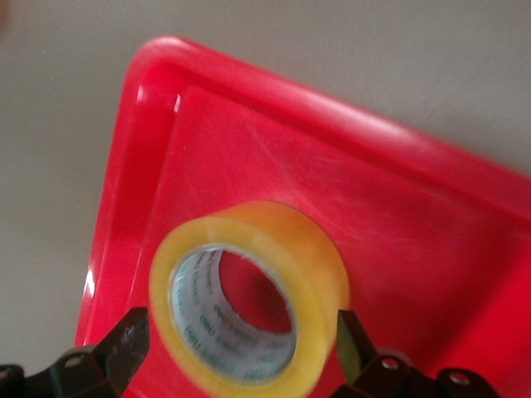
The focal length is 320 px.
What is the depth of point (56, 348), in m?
0.356
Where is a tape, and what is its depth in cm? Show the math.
Position in the image: (231, 358)
Endpoints: (150, 299), (348, 299)
Size in pixels = 348 - 150 = 198 px
Actual size ≈ 12.3 cm
Distance from the camera = focal length × actual size / size in pixels = 320 × 12.3 / 198 = 19.9 cm
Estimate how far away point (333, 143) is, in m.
0.181
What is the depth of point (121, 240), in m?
0.250
